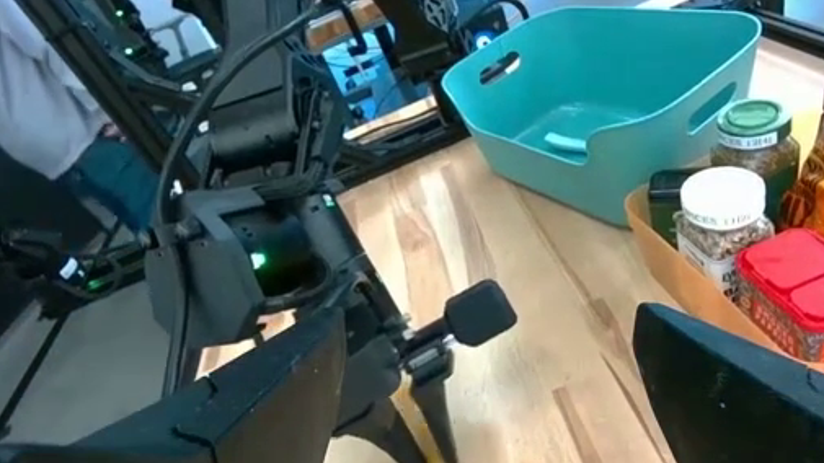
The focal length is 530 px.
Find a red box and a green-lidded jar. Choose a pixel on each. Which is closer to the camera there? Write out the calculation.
Red box: pixel (815, 297), depth ~ 26.5 cm
Green-lidded jar: pixel (756, 147), depth ~ 34.4 cm
Compare the depths: 26.5 < 34.4
Answer: red box
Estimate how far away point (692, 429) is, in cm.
8.7
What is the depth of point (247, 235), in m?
0.257
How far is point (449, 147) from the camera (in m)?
0.701
